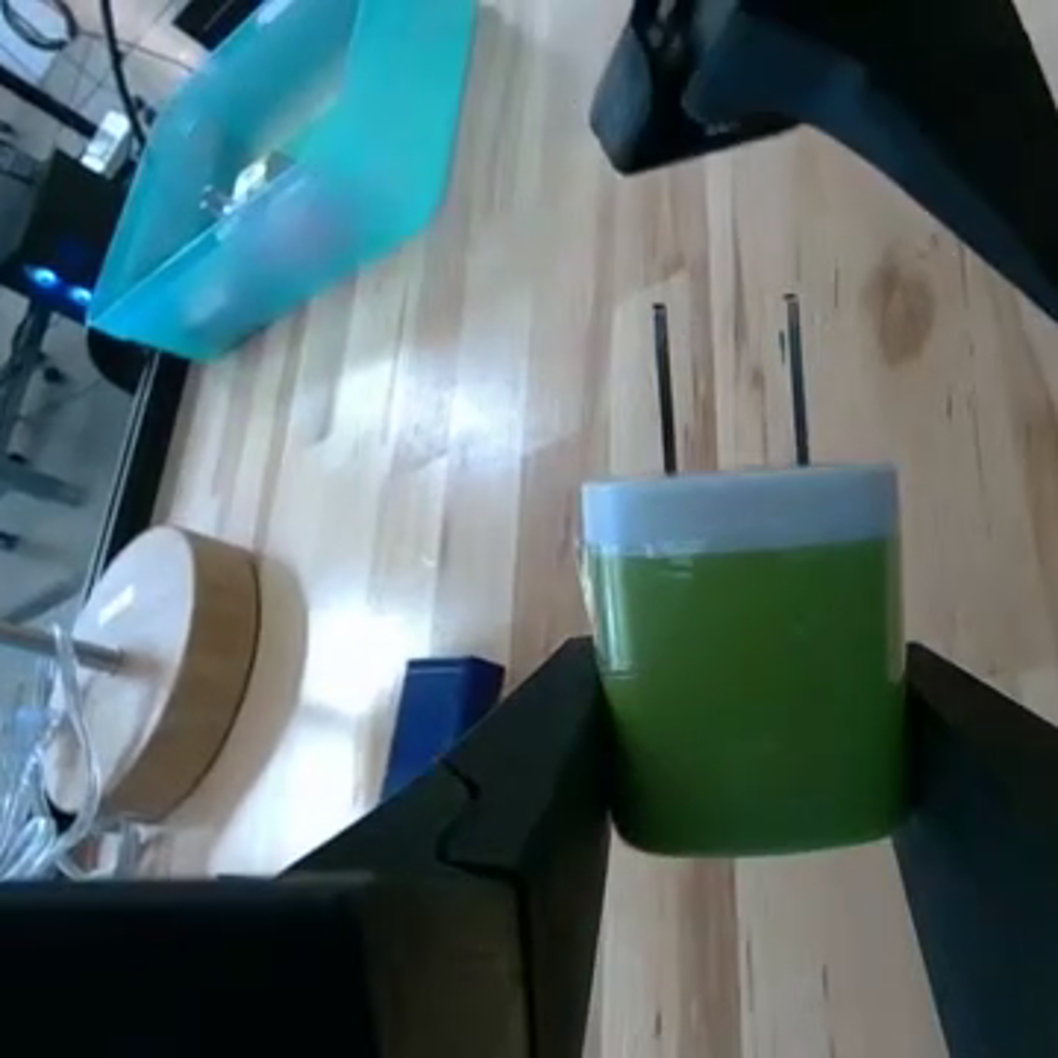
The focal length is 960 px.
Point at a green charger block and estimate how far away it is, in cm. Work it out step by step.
Location: (753, 692)
Edges: (736, 471), (751, 852)
Span in pixels = sqrt((751 - 736)^2 + (852 - 471)^2) = 381 px
True span ≈ 3.4 cm
Distance = focal length * true span / span in pixels = 960 * 3.4 / 381 = 8.6 cm
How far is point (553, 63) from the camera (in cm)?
45.0
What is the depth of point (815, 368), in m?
0.282
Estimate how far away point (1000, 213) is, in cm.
15.0
